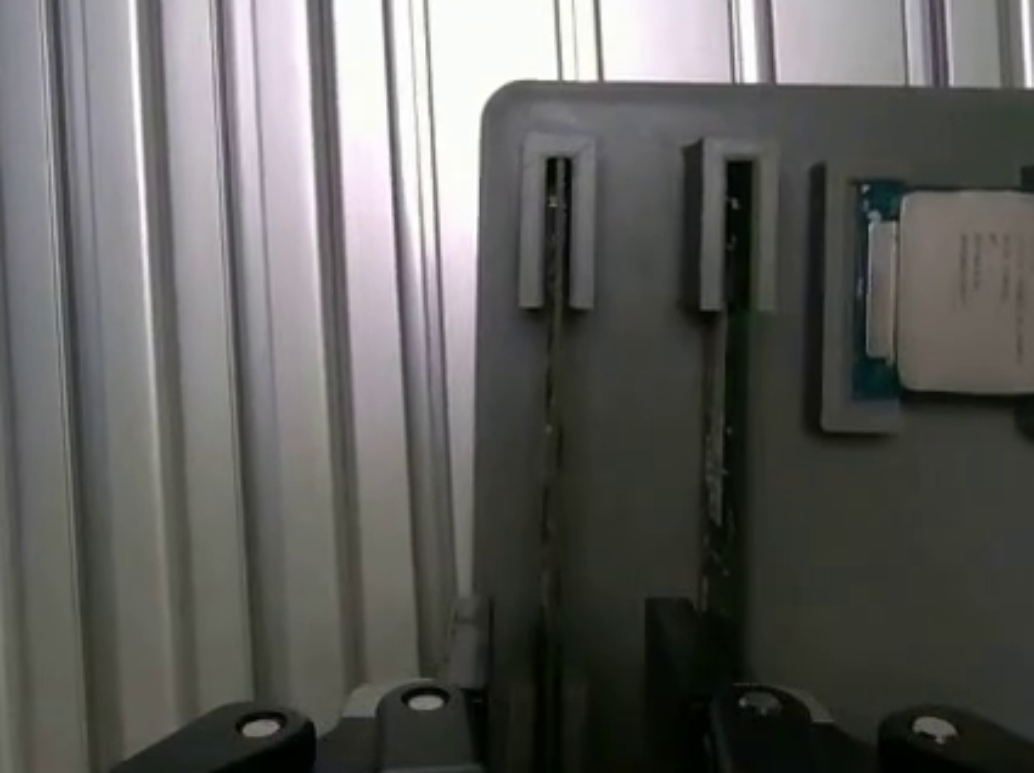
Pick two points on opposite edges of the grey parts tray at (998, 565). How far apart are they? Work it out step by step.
Physical span ≈ 14.1 cm
Edges: (874, 726), (882, 91)
Apparent span = √((882 - 874)² + (726 - 91)²) = 635 px
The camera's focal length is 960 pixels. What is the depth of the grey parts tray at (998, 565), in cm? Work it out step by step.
Depth = focal length × physical span / apparent span = 960 × 14.1 / 635 = 21.3 cm
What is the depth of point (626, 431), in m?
0.212
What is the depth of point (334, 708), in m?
0.224
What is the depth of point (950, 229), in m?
0.197
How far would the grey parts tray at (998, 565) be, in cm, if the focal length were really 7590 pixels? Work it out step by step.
Depth = focal length × physical span / apparent span = 7590 × 14.1 / 635 = 168.5 cm
